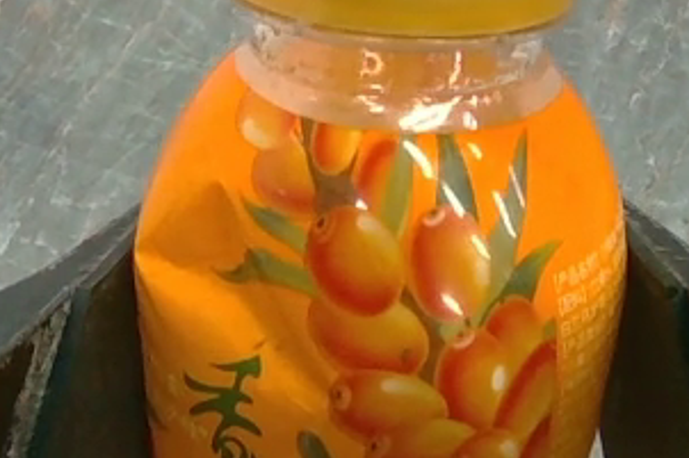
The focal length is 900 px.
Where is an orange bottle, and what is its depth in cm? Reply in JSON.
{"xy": [384, 222], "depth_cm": 9.3}
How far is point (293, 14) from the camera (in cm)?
9.6
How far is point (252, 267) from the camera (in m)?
0.097
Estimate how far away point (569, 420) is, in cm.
6.3
